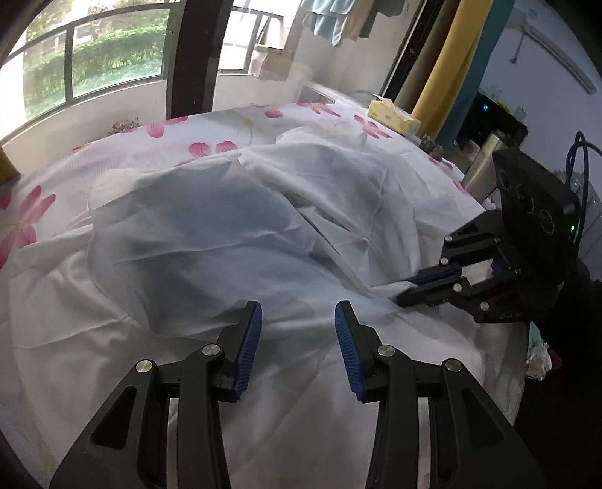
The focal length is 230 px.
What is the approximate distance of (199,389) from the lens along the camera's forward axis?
56 millimetres

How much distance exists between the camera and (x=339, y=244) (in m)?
0.16

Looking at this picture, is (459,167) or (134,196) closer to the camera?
(134,196)

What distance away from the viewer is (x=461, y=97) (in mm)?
656

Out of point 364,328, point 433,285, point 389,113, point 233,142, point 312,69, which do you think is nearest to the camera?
point 364,328

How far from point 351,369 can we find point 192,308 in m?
0.08

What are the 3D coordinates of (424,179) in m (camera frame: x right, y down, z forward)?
(0.222, -0.115, 0.355)

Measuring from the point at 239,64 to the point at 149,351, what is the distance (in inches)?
86.91

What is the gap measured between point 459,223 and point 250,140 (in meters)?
0.32

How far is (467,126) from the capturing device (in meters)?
0.92

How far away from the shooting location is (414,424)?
0.136ft

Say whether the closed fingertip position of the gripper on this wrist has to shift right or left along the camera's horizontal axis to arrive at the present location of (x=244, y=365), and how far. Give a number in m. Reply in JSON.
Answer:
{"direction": "left", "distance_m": 0.020}

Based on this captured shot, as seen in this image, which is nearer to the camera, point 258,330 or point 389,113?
point 258,330

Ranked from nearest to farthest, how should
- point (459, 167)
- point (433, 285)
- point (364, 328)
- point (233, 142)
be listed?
1. point (364, 328)
2. point (433, 285)
3. point (233, 142)
4. point (459, 167)

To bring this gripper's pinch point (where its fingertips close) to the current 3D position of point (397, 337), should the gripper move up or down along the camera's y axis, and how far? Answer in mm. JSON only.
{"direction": "down", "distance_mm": 32}

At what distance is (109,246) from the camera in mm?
86

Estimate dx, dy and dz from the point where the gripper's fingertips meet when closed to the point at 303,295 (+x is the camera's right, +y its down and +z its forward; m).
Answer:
(0.003, -0.003, 0.011)

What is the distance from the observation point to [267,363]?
0.12 metres

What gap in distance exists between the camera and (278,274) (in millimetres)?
140

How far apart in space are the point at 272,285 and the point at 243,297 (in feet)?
0.07

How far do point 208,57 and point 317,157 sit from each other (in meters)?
0.32

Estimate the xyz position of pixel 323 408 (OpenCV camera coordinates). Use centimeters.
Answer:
(1.4, 9.3, 10.8)

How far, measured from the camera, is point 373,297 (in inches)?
6.19

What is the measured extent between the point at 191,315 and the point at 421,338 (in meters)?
0.16

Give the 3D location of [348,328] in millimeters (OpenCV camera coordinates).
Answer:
(21, 35, 93)

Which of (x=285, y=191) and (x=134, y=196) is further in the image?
(x=285, y=191)

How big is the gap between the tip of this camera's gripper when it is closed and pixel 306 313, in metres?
0.01
